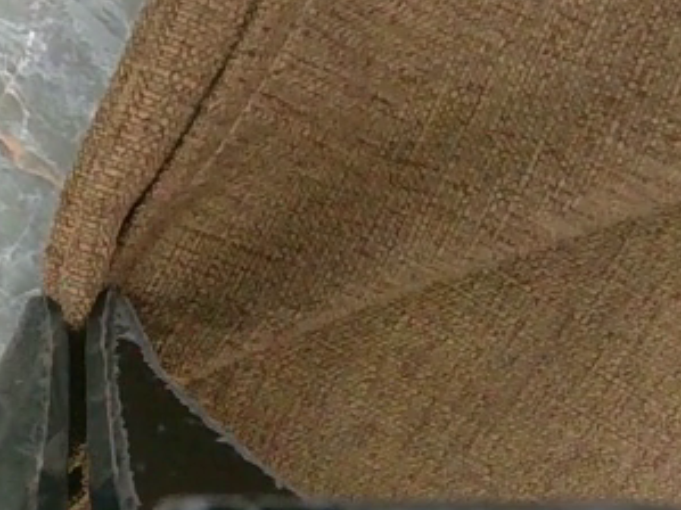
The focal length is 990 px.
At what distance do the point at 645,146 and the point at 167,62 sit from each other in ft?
0.245

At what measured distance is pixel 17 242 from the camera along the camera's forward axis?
0.533ft

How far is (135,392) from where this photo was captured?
10.2 centimetres

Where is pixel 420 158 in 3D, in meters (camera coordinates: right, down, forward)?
(0.011, -0.015, 0.159)

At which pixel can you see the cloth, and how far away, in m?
(613,112), 0.164 m

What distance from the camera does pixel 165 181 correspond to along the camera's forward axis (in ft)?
0.484

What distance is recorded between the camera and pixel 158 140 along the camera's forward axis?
5.68 inches

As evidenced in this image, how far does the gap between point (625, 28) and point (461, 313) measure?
5.0 centimetres

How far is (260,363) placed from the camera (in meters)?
0.165

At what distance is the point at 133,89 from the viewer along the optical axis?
14.2 centimetres

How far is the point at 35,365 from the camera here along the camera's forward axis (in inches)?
4.23

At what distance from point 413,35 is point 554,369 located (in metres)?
0.060

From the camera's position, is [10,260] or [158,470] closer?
[158,470]

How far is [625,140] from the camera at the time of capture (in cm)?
16.5

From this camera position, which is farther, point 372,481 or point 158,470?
point 372,481

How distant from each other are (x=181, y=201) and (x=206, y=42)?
24 millimetres

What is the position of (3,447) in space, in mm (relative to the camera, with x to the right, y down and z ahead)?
(-30, 17, 84)

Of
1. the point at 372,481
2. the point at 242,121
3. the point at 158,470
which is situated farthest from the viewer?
the point at 372,481
